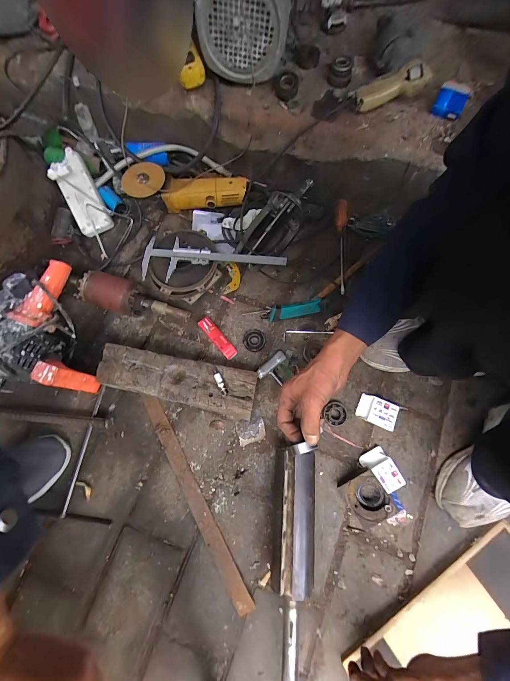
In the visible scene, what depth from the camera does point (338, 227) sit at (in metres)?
0.68

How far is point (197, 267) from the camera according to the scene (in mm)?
605

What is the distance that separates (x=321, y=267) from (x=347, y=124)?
30.6 centimetres

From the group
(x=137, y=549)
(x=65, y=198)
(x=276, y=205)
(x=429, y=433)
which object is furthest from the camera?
(x=65, y=198)

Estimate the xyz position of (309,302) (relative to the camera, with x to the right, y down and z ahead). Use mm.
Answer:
(118, -82, 606)

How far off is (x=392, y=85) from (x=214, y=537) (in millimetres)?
930

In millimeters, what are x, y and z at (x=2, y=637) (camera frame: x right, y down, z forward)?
(-153, 180, 169)

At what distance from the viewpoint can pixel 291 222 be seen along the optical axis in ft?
2.15

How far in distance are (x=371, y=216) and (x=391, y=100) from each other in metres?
0.22

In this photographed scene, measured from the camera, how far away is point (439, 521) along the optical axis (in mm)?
508

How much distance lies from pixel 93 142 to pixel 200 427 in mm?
796

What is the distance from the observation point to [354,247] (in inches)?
27.03

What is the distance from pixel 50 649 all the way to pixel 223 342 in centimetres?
45.7

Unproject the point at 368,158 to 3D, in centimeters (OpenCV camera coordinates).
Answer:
(23.8, -38.2, 58.5)

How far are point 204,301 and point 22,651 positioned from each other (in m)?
0.56

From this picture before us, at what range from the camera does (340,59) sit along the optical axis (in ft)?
2.00

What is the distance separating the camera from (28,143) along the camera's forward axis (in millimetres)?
775

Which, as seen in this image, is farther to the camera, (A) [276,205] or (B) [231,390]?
(A) [276,205]

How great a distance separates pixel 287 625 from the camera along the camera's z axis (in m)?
0.44

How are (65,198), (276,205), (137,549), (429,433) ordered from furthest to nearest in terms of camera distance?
(65,198)
(276,205)
(429,433)
(137,549)

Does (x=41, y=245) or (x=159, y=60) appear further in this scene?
(x=41, y=245)

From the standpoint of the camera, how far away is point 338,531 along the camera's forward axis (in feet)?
1.66

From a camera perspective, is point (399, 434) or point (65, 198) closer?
point (399, 434)
